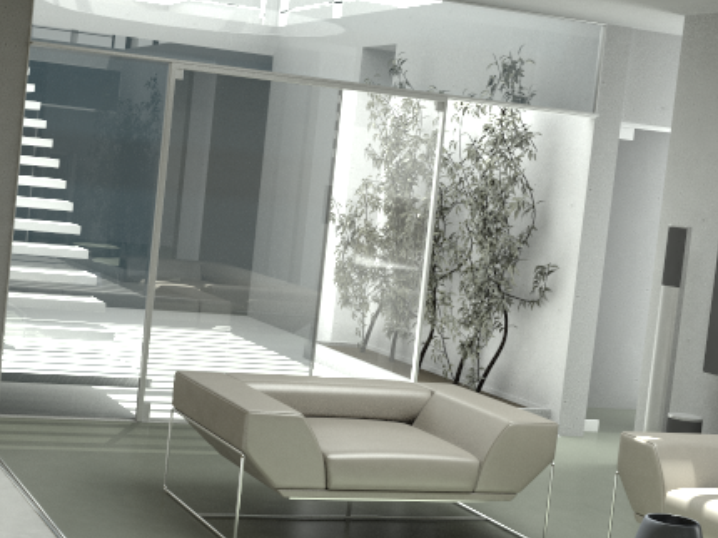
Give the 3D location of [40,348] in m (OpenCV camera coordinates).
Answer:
(-1.82, 0.45, 8.38)

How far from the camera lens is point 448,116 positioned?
38.0 ft

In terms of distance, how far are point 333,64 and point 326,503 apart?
3.02 metres

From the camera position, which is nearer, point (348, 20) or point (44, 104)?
point (44, 104)

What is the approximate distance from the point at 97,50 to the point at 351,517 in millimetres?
3150

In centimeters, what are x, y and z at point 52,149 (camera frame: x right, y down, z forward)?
(-173, -68, 829)

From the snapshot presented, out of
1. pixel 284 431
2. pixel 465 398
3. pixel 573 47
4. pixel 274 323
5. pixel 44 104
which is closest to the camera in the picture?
pixel 284 431

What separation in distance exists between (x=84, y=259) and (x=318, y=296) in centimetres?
146

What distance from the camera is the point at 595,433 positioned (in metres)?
10.1

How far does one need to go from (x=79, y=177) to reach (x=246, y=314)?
130cm

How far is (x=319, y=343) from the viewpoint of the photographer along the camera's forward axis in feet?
29.7

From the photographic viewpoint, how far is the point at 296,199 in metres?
8.88

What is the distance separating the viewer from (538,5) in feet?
29.9

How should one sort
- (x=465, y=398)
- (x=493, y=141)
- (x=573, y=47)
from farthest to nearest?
(x=493, y=141)
(x=573, y=47)
(x=465, y=398)

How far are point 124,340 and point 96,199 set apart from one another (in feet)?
2.75

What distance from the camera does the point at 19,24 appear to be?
8.15 m

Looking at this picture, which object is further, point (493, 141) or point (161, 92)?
point (493, 141)

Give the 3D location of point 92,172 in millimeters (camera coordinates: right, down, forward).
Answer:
(-1524, -549, 8400)

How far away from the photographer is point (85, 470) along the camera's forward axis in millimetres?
7155

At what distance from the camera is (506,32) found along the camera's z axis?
9386 mm

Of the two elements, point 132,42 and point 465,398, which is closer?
point 465,398

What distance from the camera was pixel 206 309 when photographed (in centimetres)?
872

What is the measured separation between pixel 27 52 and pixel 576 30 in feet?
11.6
